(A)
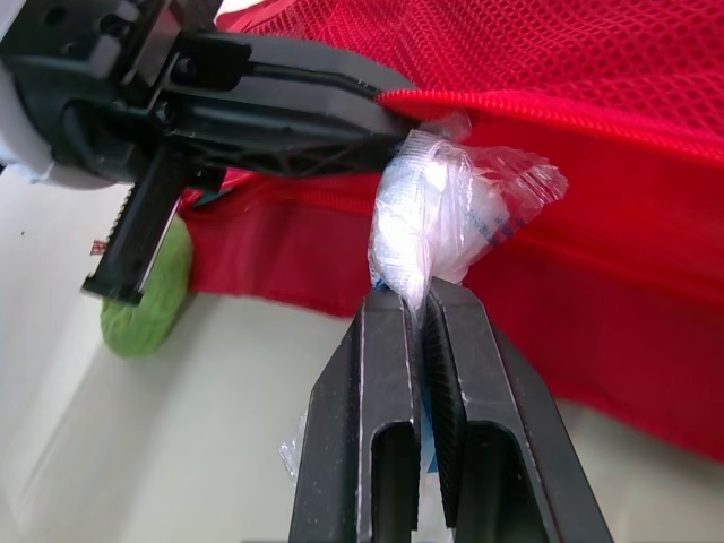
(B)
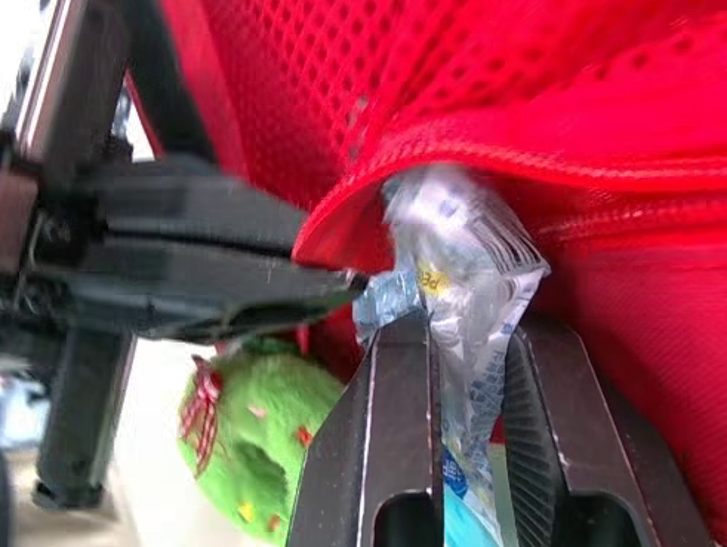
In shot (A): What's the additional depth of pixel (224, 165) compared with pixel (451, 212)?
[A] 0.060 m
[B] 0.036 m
[B] 0.036 m
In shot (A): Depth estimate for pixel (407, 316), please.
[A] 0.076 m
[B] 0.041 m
[A] 0.076 m
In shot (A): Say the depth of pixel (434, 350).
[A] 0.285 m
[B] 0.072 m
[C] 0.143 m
[B] 0.072 m
